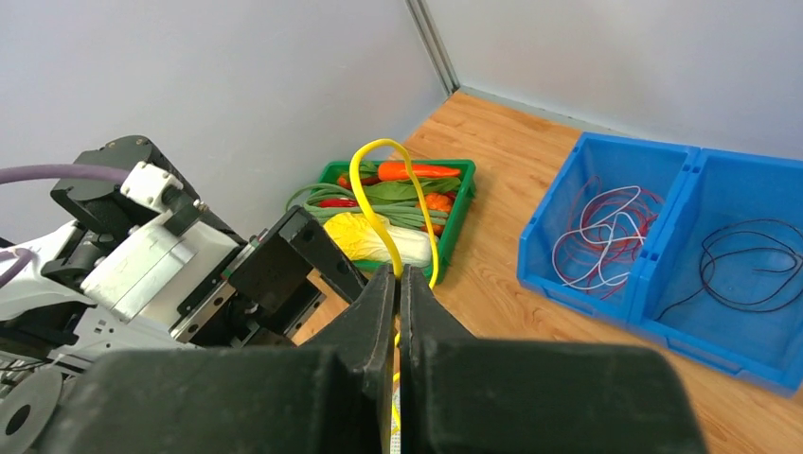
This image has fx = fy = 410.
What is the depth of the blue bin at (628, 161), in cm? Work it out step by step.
Real span ~ 24.9 cm
Edges: (563, 303), (633, 139)
Span in the image = sqrt((633 - 563)**2 + (303 - 139)**2) = 178 px
Distance from the camera = focal length * real span / span in the image = 410 * 24.9 / 178 = 57.4 cm
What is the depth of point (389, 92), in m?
0.959
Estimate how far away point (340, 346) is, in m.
0.076
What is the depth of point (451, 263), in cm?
71.8
